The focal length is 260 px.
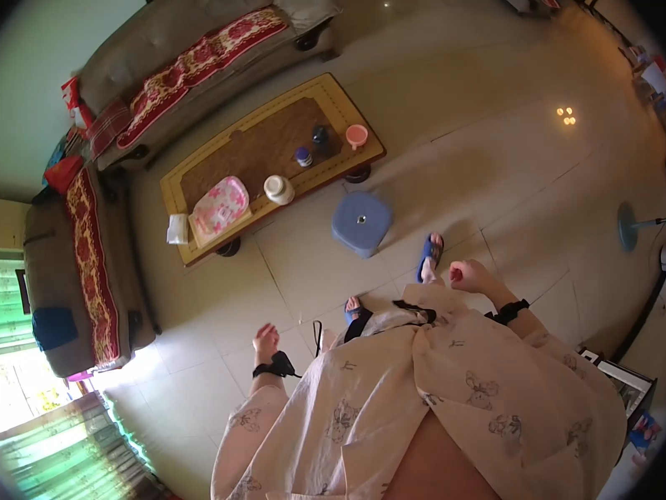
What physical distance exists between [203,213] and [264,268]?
1.668ft

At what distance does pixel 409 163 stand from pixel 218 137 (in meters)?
1.04

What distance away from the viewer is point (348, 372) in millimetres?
268

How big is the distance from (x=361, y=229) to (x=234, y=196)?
0.58 meters

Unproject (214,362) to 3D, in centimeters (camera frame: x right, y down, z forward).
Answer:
(-78.8, 75.8, 145.5)

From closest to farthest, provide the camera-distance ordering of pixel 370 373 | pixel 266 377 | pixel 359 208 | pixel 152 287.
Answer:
pixel 370 373, pixel 266 377, pixel 359 208, pixel 152 287

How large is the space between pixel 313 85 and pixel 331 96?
12.0 centimetres

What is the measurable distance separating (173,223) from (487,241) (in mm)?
1663

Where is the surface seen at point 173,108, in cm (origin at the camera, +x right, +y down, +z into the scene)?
(-98.2, -87.7, 117.4)

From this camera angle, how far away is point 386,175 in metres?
1.37

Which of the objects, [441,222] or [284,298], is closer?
[441,222]

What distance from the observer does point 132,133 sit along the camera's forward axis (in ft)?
3.72

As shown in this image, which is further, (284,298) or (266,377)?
(284,298)

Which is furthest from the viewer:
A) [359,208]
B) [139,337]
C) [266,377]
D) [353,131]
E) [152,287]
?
[152,287]

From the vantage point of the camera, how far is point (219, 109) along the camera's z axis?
1431 millimetres

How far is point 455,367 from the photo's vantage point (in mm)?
215

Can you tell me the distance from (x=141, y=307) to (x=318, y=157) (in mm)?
1524

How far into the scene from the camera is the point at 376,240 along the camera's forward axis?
47.29 inches

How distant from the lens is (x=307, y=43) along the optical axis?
119.9cm

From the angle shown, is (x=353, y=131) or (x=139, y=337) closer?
(x=353, y=131)

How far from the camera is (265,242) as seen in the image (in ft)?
4.70

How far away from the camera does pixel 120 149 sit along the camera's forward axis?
1164mm

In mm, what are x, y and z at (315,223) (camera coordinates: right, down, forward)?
(-93, -142, 1391)
